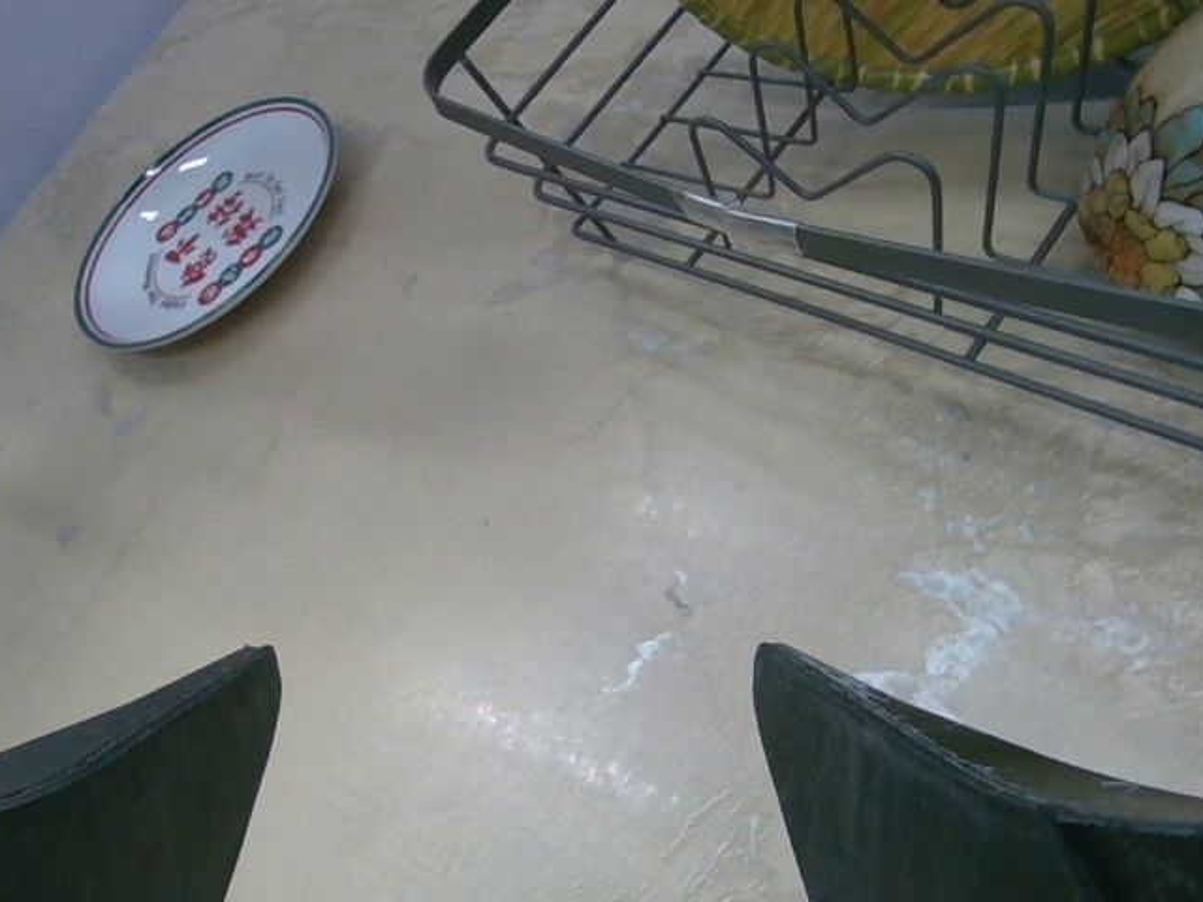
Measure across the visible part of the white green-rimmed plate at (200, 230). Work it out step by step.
Real span ≈ 20.0 cm
Edges: (92, 338), (320, 111)
Span in pixels = √((320 − 92)² + (338 − 111)²) = 322 px
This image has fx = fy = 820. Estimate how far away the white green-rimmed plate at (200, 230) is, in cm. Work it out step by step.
Distance = focal length × real span ÷ span in pixels = 820 × 20.0 ÷ 322 = 50.9 cm
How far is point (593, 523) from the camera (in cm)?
30.8
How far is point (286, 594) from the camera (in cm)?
35.6
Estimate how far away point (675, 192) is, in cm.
23.2
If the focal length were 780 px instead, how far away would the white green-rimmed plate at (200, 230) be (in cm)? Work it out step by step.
Distance = focal length × real span ÷ span in pixels = 780 × 20.0 ÷ 322 = 48.4 cm
